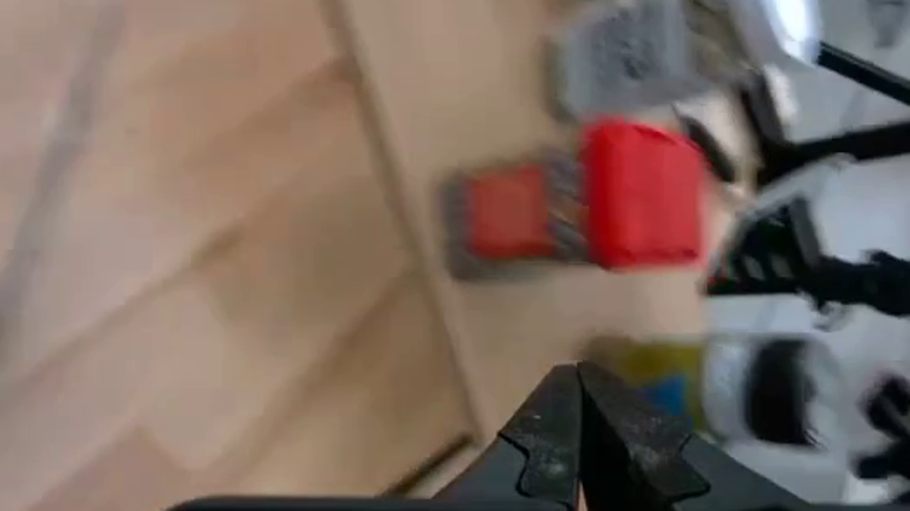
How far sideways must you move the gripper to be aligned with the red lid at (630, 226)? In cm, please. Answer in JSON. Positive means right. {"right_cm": 5.3}
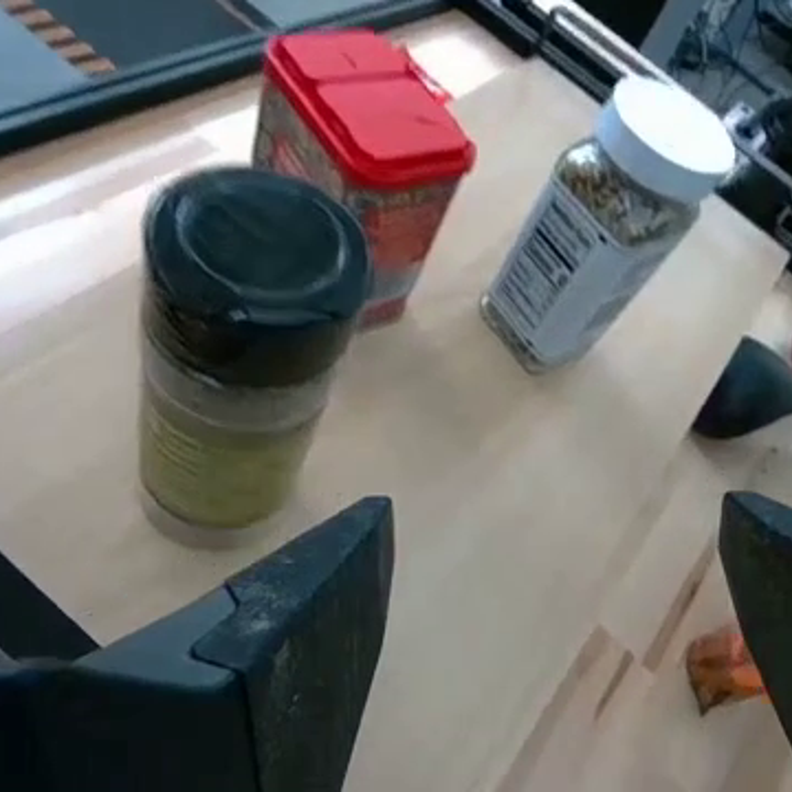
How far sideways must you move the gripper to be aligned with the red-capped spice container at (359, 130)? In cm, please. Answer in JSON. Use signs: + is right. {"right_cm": -4.6}
